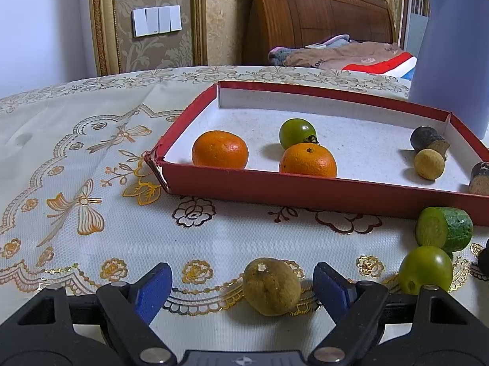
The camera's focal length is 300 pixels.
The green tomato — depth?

Around 25.7 cm

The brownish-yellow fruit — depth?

Around 13.6 cm

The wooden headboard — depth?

Around 126.0 cm

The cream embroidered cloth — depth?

Around 24.1 cm

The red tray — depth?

Around 19.7 cm

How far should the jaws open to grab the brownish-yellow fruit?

Around 3.0 cm

